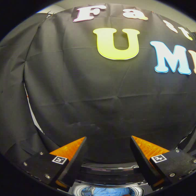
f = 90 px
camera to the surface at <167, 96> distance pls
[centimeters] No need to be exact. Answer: 52 cm
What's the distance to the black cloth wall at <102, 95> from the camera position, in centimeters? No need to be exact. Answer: 57 cm
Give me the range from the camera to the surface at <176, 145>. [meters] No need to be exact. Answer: 0.60 m
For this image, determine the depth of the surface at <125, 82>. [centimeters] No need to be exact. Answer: 55 cm
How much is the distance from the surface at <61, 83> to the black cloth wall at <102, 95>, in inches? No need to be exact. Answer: 11 in
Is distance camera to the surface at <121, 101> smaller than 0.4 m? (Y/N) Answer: N
